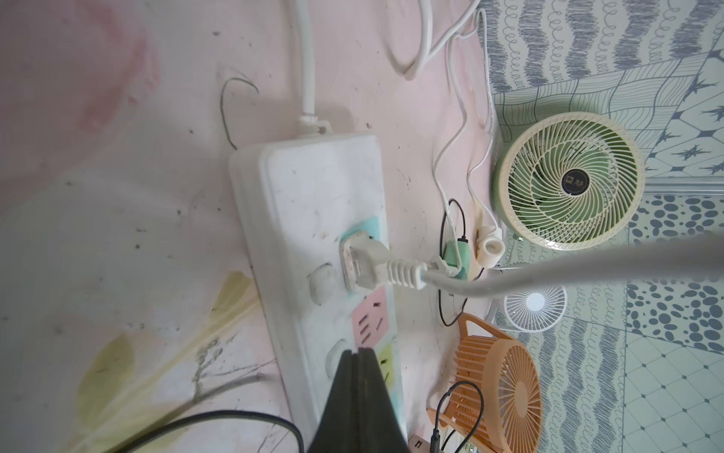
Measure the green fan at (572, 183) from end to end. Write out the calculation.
Real size: about 24.0 cm
Edge pixels: (522, 133), (619, 230)
Size in pixels = sqrt((619 - 522)^2 + (230 - 133)^2) = 137 px
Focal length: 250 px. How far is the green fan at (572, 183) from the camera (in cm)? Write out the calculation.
Distance from the camera = focal length * real size / size in pixels = 250 * 24.0 / 137 = 43.8 cm
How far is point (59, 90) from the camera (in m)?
0.073
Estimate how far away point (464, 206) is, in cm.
39.0
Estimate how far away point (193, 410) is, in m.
0.108
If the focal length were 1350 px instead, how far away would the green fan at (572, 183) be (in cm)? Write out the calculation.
Distance from the camera = focal length * real size / size in pixels = 1350 * 24.0 / 137 = 236.5 cm
